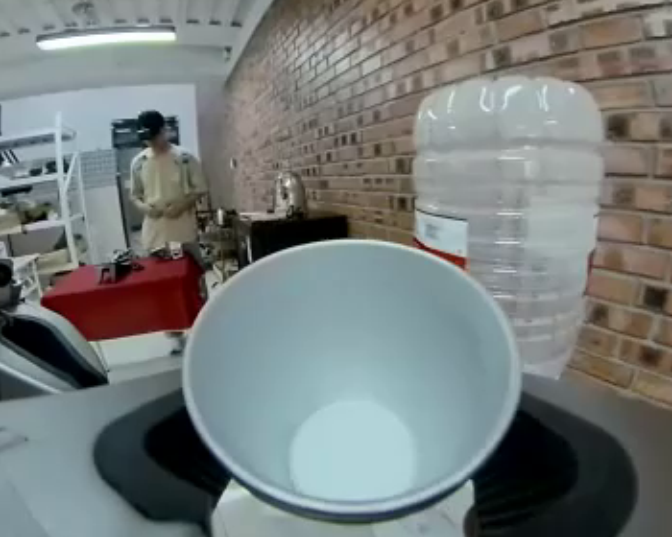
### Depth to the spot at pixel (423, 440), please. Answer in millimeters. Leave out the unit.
109

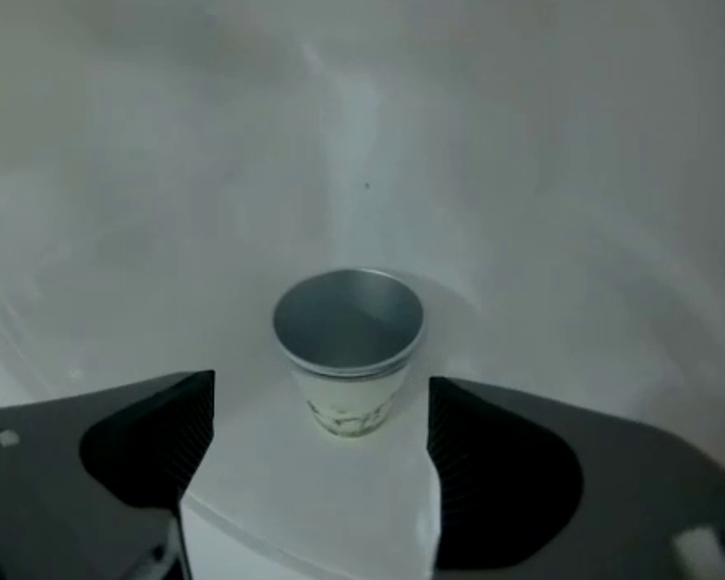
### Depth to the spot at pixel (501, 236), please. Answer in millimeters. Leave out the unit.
278

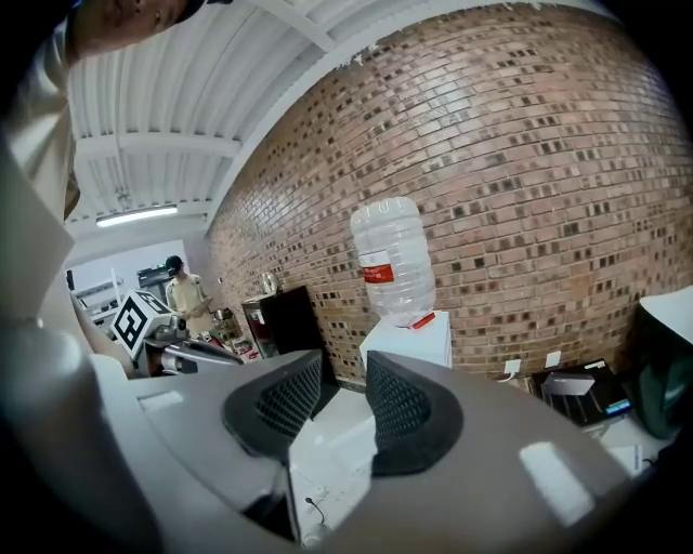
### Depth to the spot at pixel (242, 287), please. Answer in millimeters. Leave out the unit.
2125

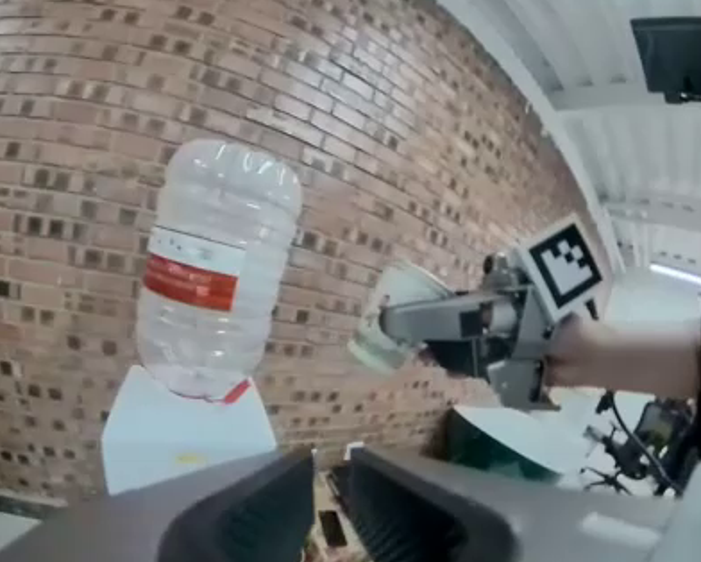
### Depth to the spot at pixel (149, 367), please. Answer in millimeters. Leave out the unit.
378

